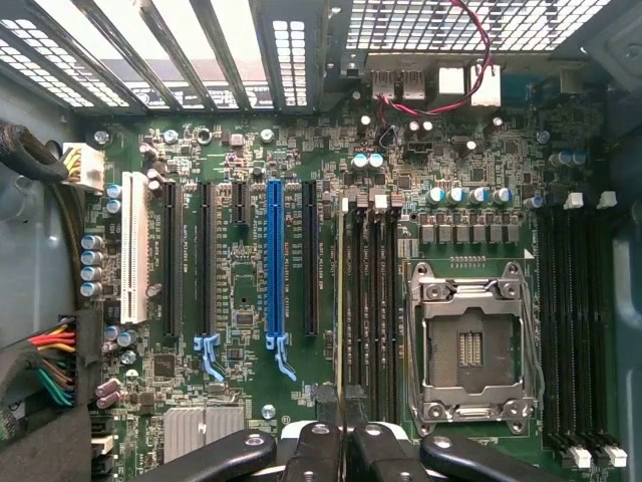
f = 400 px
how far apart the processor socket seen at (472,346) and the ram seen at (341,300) About 84 mm.
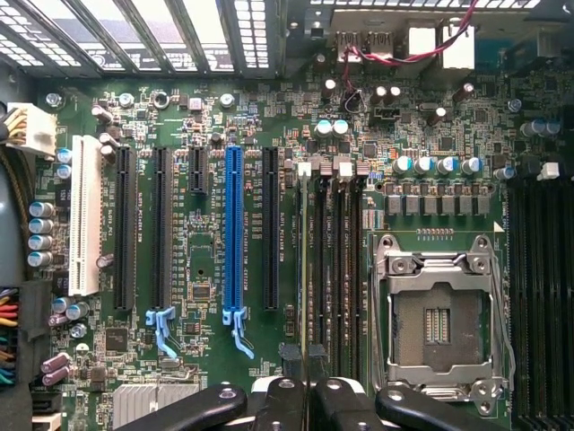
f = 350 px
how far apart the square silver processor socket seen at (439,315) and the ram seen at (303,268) About 83 mm.
